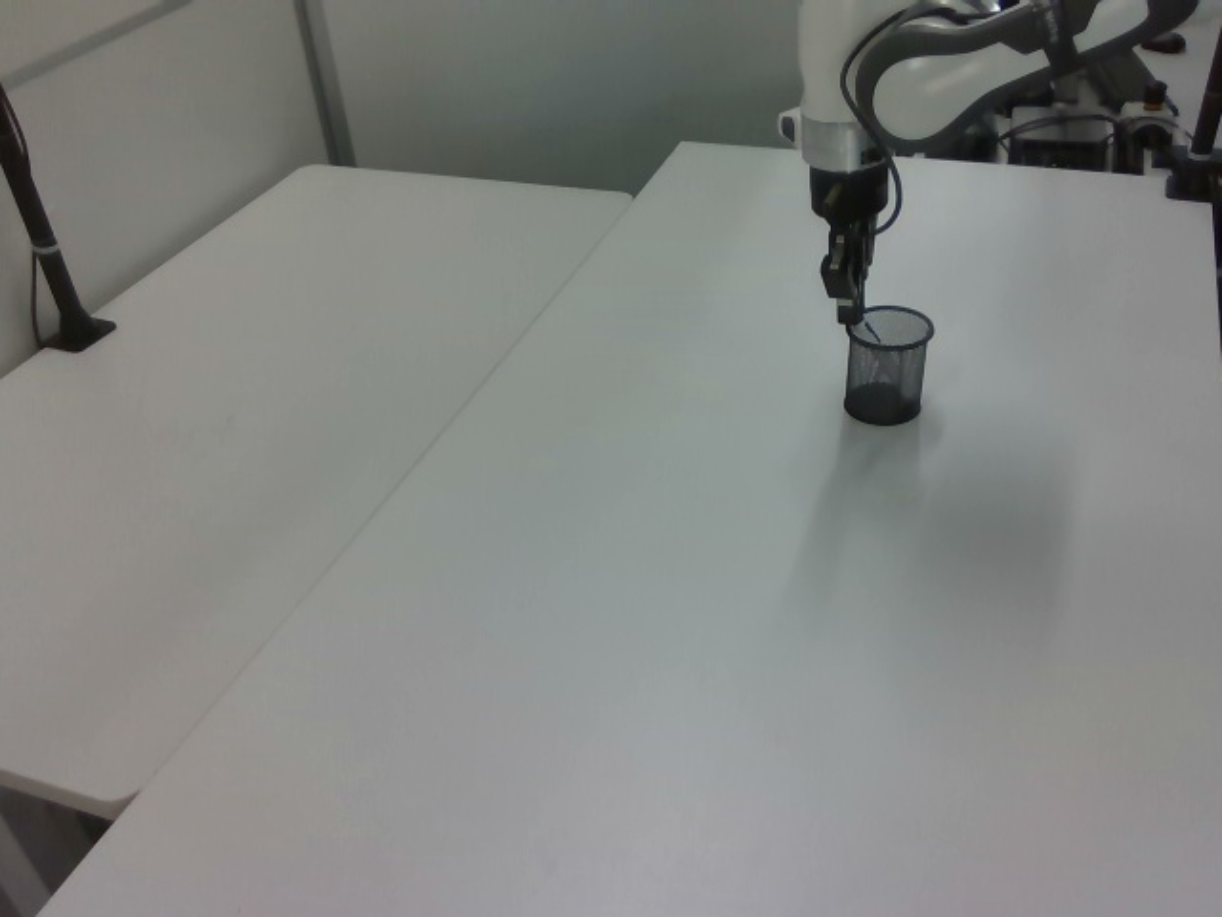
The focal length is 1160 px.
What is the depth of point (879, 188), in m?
1.106
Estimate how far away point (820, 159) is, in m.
1.086
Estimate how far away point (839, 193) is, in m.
1.102
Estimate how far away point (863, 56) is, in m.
1.016
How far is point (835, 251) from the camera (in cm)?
113.1
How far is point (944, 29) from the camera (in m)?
0.922
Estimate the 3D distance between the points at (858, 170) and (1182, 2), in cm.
31.4
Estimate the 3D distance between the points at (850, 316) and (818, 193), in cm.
14.1
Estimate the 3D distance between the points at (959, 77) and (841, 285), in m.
0.272
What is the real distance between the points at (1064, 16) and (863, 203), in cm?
27.2
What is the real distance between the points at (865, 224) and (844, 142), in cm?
12.0
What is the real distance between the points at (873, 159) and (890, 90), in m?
0.142
